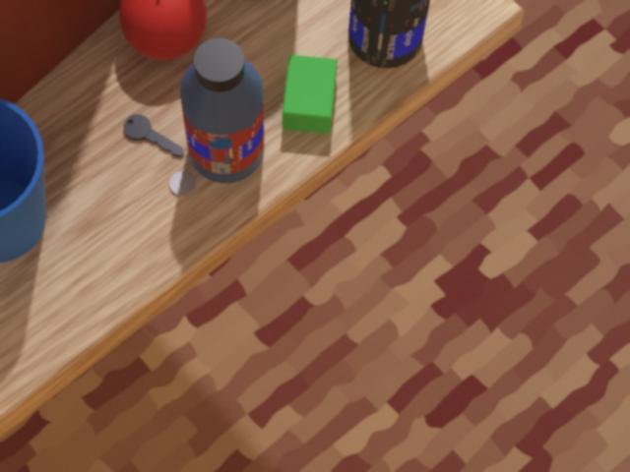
1. In the real world, how wide is the coin in centimetres? Number only.
1.7
2. Check whether the width of the block @ (309, 93) is under 2cm. Return a boolean.
false
3. how far is the bottle @ (222, 112) from the key @ (147, 133) in real life
(Unit: centimetres) Number only.
10.8
